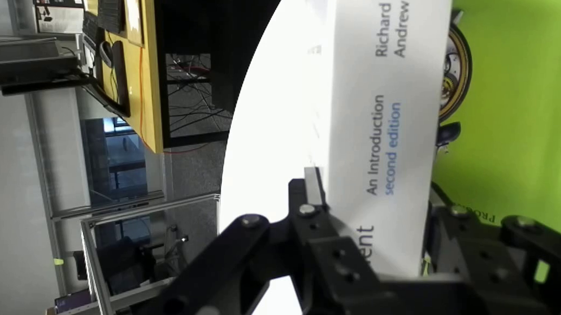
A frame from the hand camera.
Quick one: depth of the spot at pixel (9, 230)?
348 cm.

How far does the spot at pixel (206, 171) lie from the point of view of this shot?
293 cm.

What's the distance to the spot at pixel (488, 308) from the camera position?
8 cm.

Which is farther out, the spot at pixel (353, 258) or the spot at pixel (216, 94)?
The spot at pixel (216, 94).

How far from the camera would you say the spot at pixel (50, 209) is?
359 cm.

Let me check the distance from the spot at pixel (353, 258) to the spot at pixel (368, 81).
6 cm.

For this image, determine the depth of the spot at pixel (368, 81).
12 cm.

